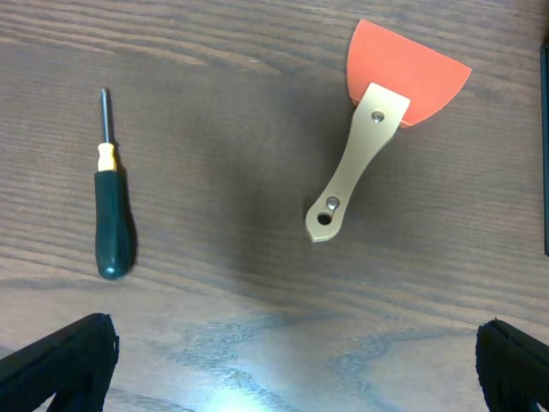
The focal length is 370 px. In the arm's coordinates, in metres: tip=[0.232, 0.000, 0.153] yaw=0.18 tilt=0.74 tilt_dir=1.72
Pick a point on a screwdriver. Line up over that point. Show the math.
Screwdriver: at (114, 242)
Spot straight below the gripper: (289, 322)
Error right in the image ~ -0.119 m
Error up in the image ~ 0.051 m
Image right, in the arm's axes = (cos(yaw), sin(yaw)) = (cos(0.18), sin(0.18)) = (0.984, 0.179)
Image up, in the arm's axes = (-sin(yaw), cos(yaw)) = (-0.179, 0.984)
Move = error right * image right + error up * image up = -0.119 * (0.984, 0.179) + 0.051 * (-0.179, 0.984) = (-0.126, 0.029) m
Goal = tip + move = (0.232, 0.000) + (-0.126, 0.029) = (0.106, 0.029) m
Distance to move = sqrt((-0.126)**2 + 0.029**2) = 0.129 m
Lined up before the move (within 0.02 m)? 0.129 >= 0.02, so no
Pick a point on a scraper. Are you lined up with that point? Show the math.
Scraper: at (404, 79)
Spot straight below the gripper: (289, 322)
Error right in the image ~ 0.086 m
Error up in the image ~ 0.184 m
Image right, in the arm's axes = (cos(yaw), sin(yaw)) = (cos(0.18), sin(0.18)) = (0.984, 0.179)
Image up, in the arm's axes = (-sin(yaw), cos(yaw)) = (-0.179, 0.984)
Move = error right * image right + error up * image up = 0.086 * (0.984, 0.179) + 0.184 * (-0.179, 0.984) = (0.052, 0.196) m
Goal = tip + move = (0.232, 0.000) + (0.052, 0.196) = (0.284, 0.196) m
Distance to move = sqrt(0.052**2 + 0.196**2) = 0.203 m
Lined up (within 0.02 m)? 0.203 >= 0.02, so no
